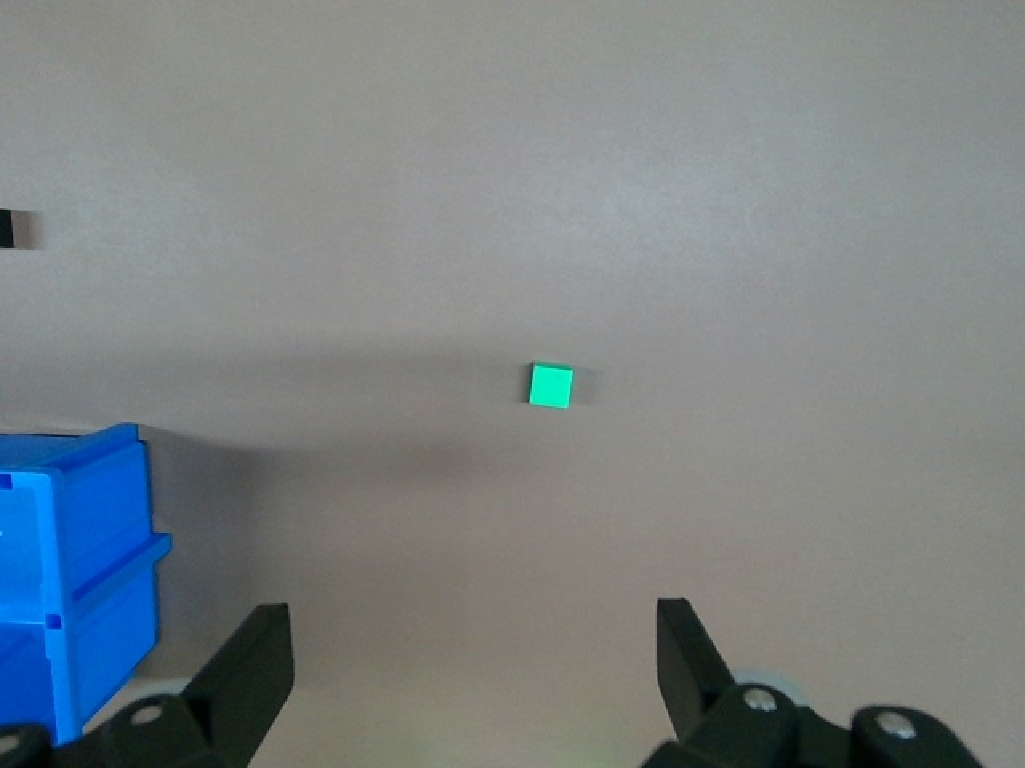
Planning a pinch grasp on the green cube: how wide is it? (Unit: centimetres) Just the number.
4
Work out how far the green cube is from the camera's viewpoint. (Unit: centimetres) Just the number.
56
